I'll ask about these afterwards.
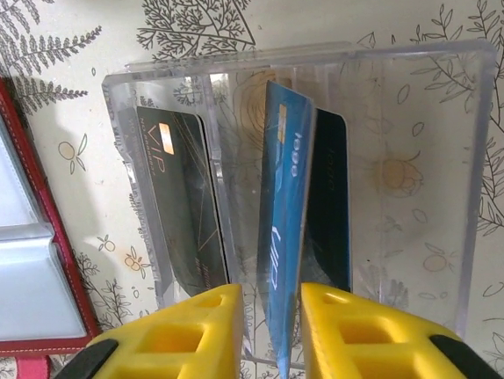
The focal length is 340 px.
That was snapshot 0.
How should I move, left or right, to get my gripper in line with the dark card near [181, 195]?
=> Left
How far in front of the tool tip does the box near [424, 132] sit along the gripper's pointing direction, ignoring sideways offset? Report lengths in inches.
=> 2.5 inches
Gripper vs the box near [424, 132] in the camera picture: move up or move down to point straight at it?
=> Up
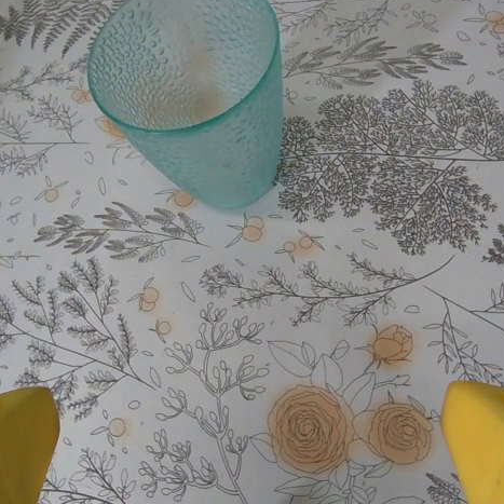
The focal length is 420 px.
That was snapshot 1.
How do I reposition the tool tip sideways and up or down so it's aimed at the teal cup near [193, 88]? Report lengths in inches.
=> Left by 1.1 inches, then up by 2.1 inches
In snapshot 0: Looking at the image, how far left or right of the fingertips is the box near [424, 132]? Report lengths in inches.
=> Right by 2.5 inches
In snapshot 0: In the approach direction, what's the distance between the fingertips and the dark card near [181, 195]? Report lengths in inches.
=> 1.6 inches
